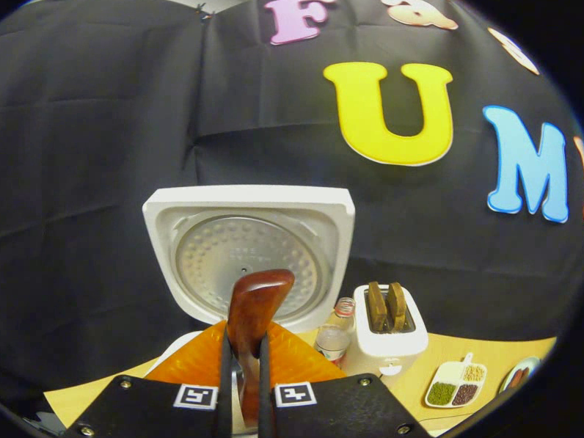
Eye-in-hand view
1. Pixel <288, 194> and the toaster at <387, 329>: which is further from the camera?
the toaster at <387, 329>
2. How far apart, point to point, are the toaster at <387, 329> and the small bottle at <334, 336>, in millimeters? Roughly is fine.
88 mm
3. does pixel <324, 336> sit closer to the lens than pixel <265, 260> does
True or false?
false
